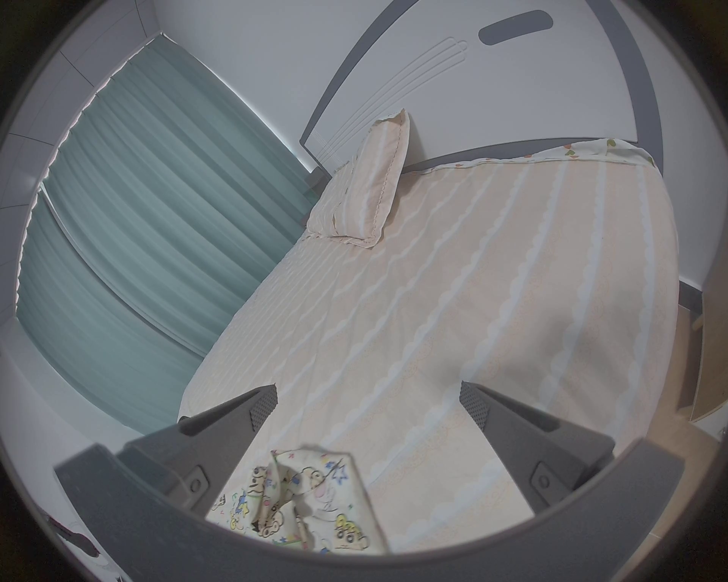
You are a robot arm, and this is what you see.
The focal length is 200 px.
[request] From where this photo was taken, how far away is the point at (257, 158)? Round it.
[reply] 121 centimetres.
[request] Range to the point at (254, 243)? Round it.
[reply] 138 centimetres.
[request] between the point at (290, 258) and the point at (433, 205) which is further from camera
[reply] The point at (290, 258).
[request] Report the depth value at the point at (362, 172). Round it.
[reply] 52 centimetres.
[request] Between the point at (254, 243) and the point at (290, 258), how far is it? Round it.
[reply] 59 centimetres.
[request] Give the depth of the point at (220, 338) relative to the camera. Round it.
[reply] 113 centimetres.
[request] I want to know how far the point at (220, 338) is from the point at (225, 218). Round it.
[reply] 87 centimetres.
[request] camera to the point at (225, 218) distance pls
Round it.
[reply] 122 centimetres.
